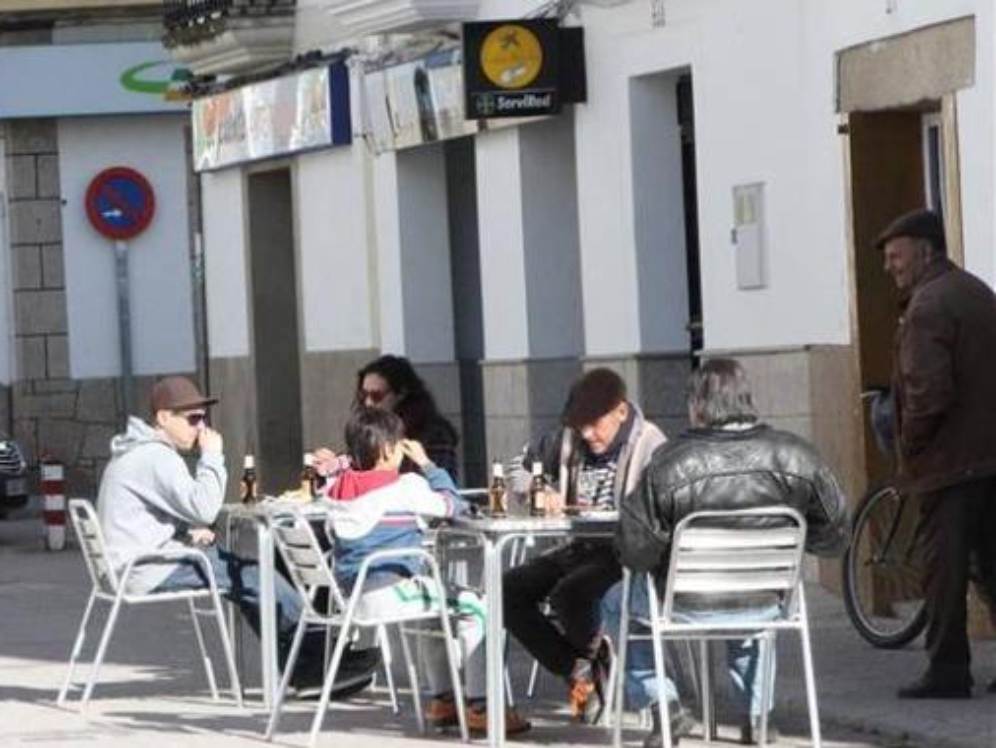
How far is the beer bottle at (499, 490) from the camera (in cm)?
1431.2
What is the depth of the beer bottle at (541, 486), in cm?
1389.1
